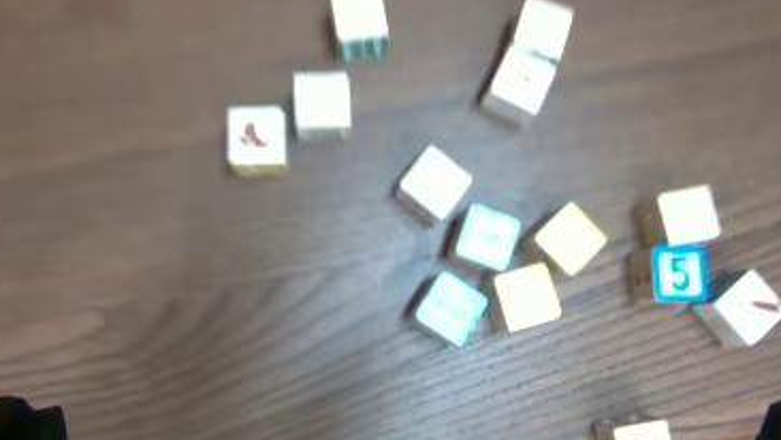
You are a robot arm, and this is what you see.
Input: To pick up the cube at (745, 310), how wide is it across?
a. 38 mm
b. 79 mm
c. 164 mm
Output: a
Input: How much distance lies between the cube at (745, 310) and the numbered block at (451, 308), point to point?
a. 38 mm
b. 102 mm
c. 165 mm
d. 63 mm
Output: c
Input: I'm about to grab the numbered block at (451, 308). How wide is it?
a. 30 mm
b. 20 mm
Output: a
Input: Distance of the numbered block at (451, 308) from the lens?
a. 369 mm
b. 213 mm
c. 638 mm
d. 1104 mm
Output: a
